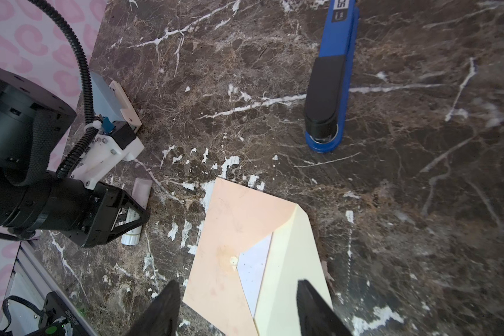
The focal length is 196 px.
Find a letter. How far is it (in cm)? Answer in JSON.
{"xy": [254, 266], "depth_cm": 22.5}
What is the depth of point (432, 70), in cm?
18.1
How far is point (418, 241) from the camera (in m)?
0.167
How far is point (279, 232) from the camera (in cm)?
21.8
